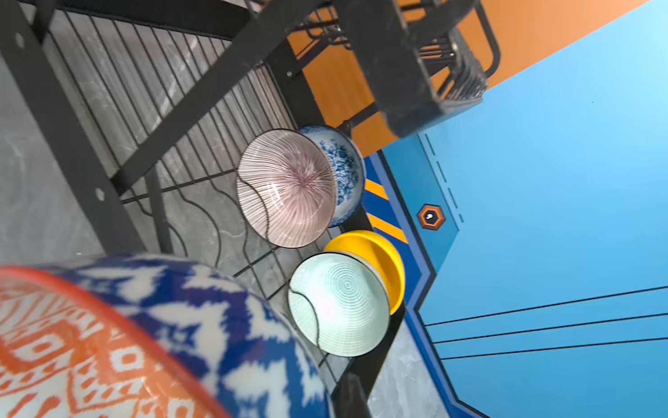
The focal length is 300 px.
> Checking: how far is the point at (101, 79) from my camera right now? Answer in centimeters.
Maybe 26.7 cm.
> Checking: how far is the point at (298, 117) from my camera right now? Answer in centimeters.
Maybe 43.6 cm.
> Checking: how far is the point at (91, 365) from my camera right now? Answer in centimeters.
Maybe 10.1 cm.
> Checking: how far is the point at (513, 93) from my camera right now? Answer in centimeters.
Maybe 41.7 cm.
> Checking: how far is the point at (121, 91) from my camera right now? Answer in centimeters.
Maybe 27.7 cm.
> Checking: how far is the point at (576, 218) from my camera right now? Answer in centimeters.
Maybe 42.3 cm.
